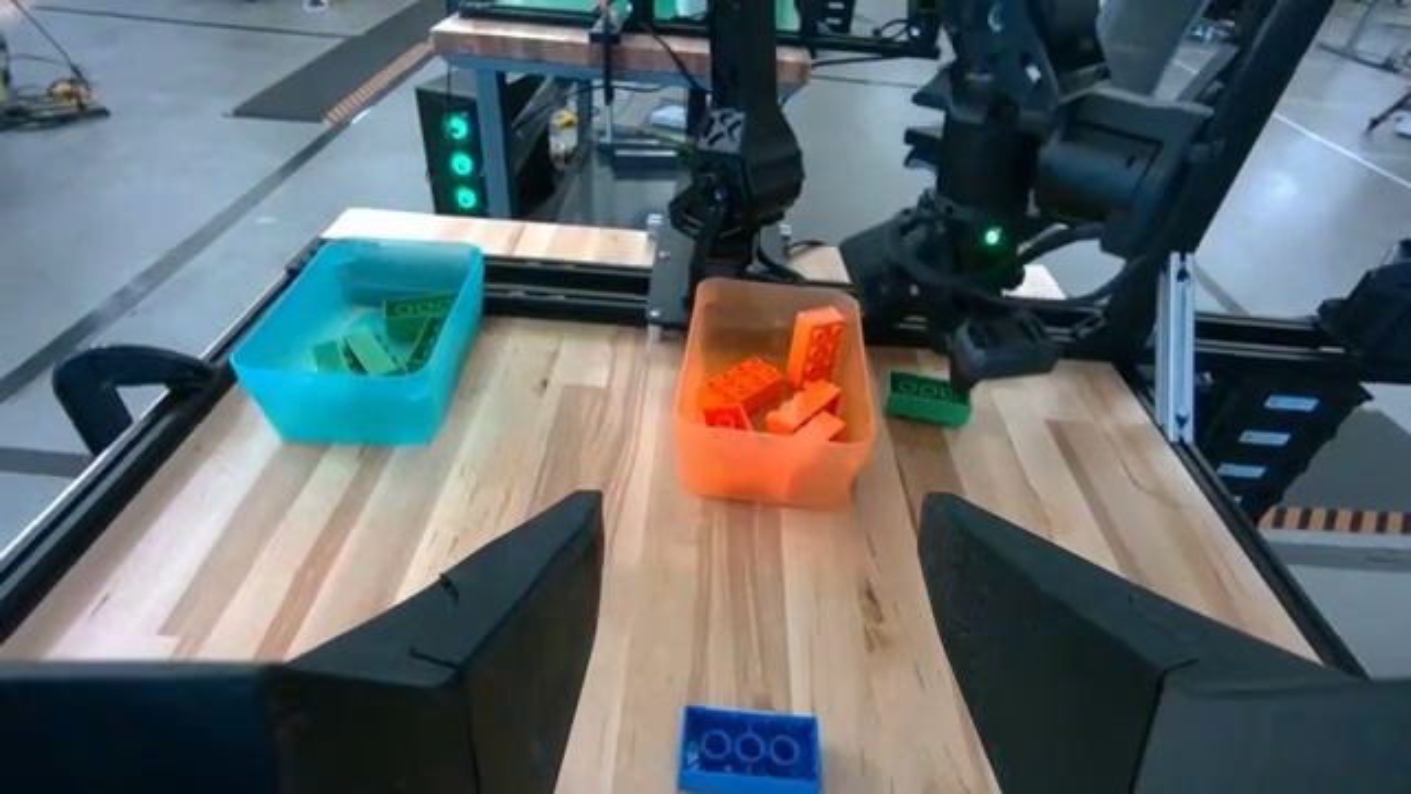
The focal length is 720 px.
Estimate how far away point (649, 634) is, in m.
0.40
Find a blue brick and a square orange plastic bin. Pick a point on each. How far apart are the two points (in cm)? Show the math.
Blue brick: at (752, 750), depth: about 33.3 cm
Square orange plastic bin: at (757, 466), depth: about 45.3 cm
Offset in the image plane: about 12.3 cm
Depth offset = 45.3 - 33.3 = 12.0 cm
Total distance = sqrt(offset in the image plane^2 + depth offset^2) = sqrt(12.3^2 + 12.0^2) = 17.2 cm
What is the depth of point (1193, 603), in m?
0.44
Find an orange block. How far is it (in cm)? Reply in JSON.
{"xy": [821, 323], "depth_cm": 53.7}
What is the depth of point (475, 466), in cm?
48.8
